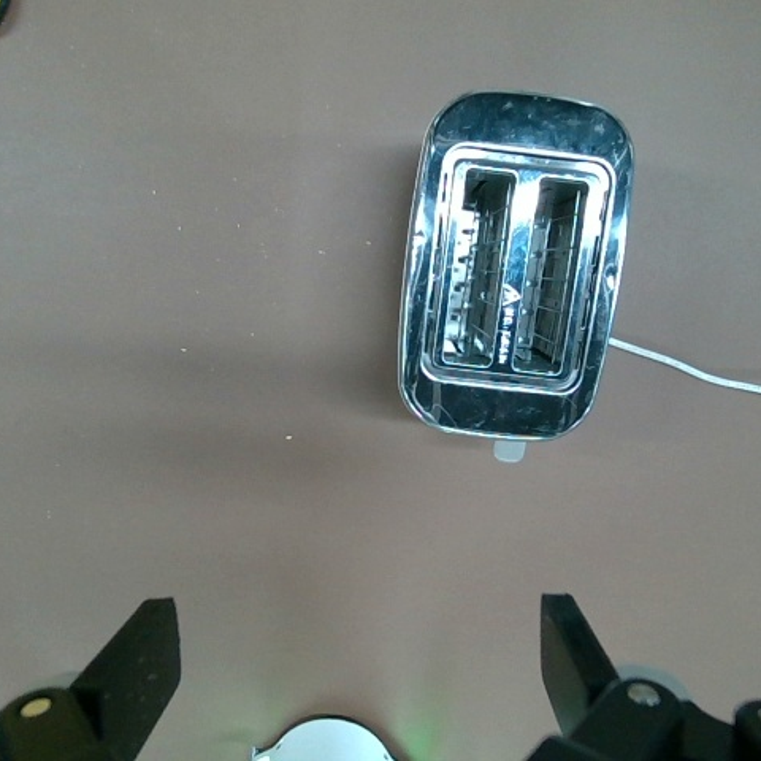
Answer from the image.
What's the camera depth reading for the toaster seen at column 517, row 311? 447 mm
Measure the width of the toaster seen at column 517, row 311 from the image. 154 mm
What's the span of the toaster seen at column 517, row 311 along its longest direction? 244 mm
